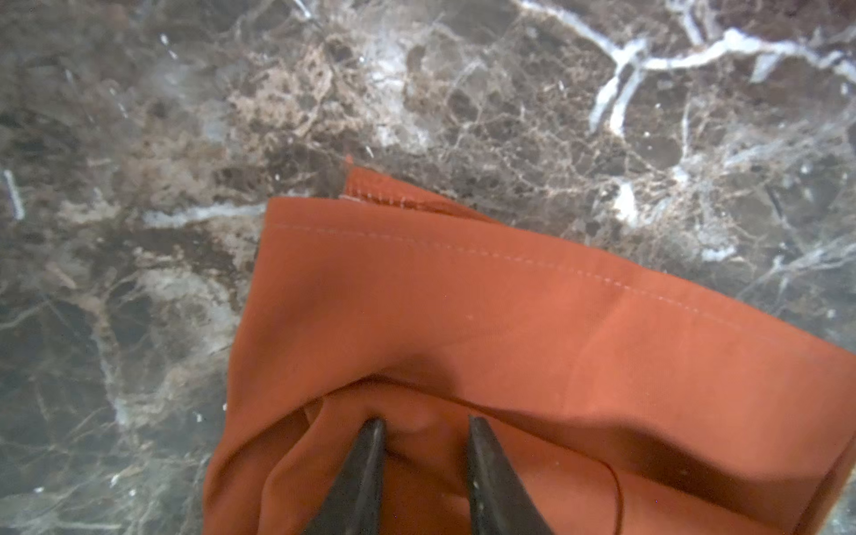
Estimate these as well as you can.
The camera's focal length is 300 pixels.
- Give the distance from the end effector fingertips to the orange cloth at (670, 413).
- My estimate: 8.9 centimetres.
